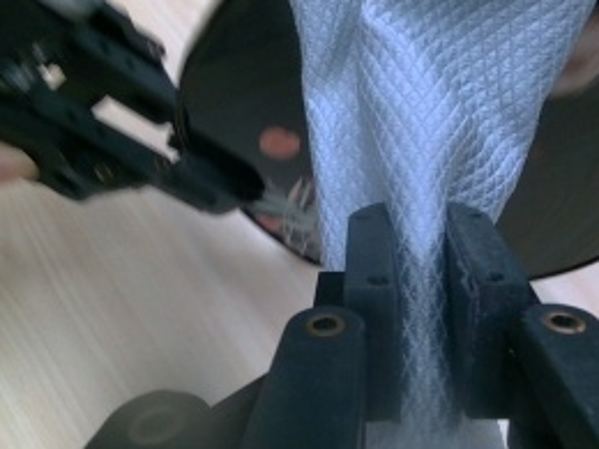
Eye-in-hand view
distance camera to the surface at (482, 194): 10 cm
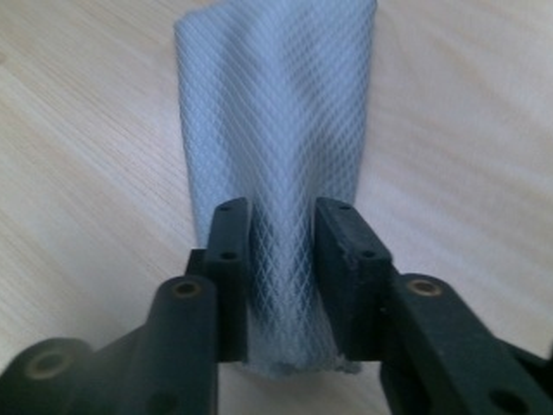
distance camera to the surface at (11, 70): 15 cm
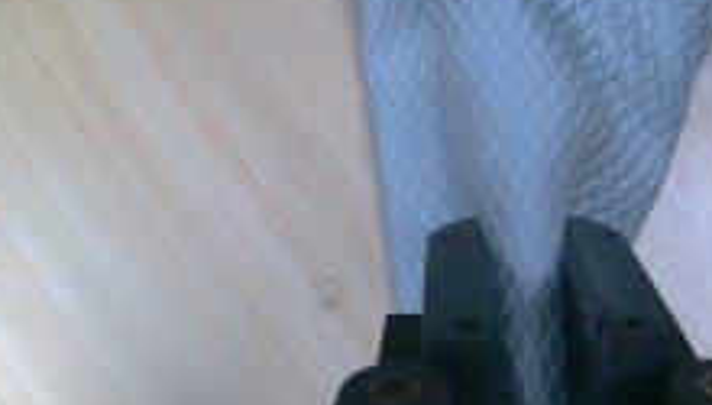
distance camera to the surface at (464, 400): 7 cm
